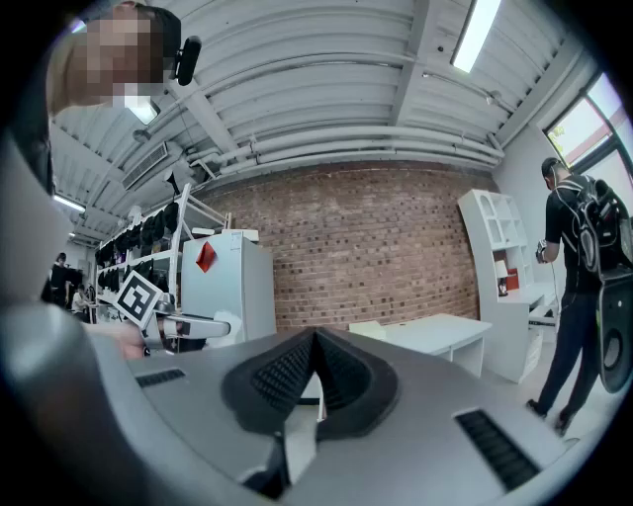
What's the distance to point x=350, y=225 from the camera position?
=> In this image, the depth of point x=350, y=225 is roughly 1.42 meters.
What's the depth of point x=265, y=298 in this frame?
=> The distance between the lens and point x=265, y=298 is 1.09 meters.
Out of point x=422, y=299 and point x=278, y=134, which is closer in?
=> Looking at point x=422, y=299 and point x=278, y=134, the camera sits closer to point x=422, y=299.
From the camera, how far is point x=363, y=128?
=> Point x=363, y=128 lies at roughly 1.16 meters from the camera.
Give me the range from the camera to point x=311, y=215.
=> Point x=311, y=215 lies at roughly 1.48 meters from the camera.
